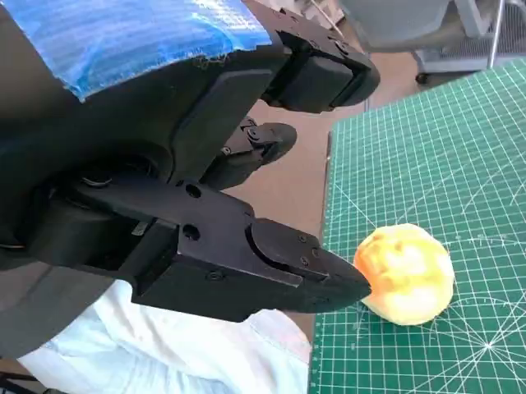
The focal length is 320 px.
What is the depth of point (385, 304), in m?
0.220
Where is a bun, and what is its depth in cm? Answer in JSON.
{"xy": [406, 274], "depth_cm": 21.6}
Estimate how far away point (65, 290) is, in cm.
31.3
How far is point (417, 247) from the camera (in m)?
0.224
